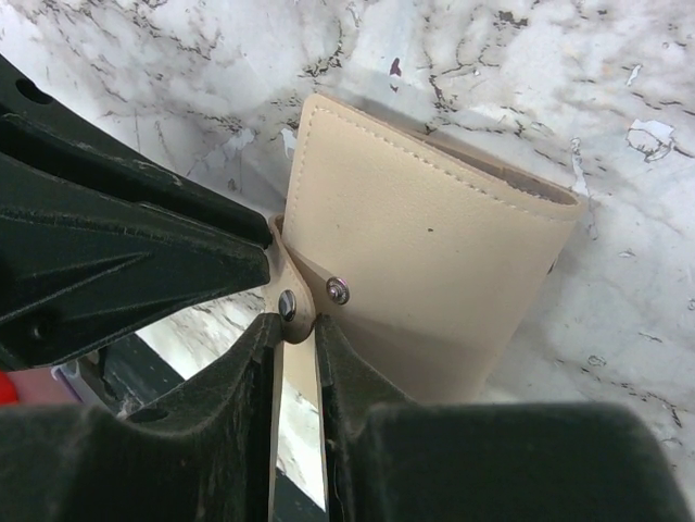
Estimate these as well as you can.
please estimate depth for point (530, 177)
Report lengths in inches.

4.6

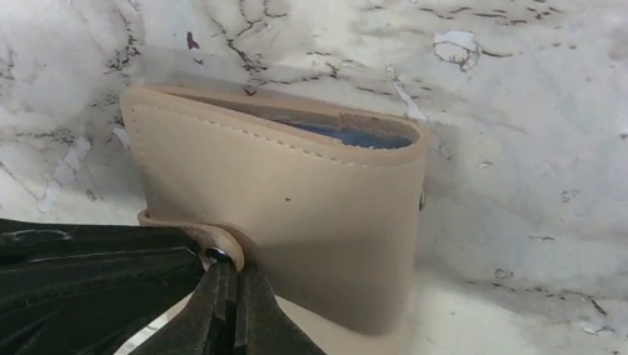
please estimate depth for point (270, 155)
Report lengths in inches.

4.8

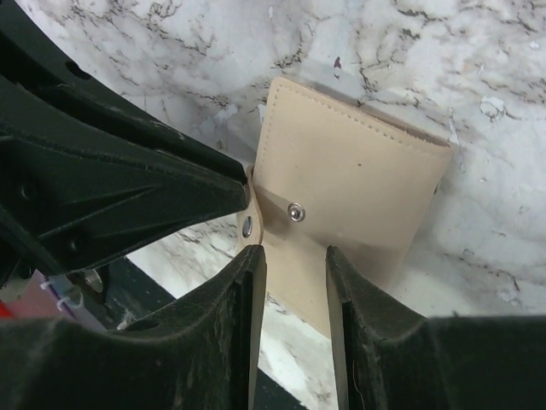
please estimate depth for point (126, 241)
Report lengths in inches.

6.5

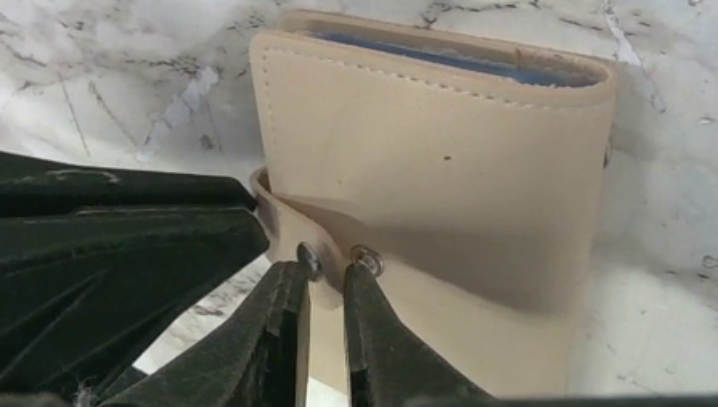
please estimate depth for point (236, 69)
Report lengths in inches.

7.2

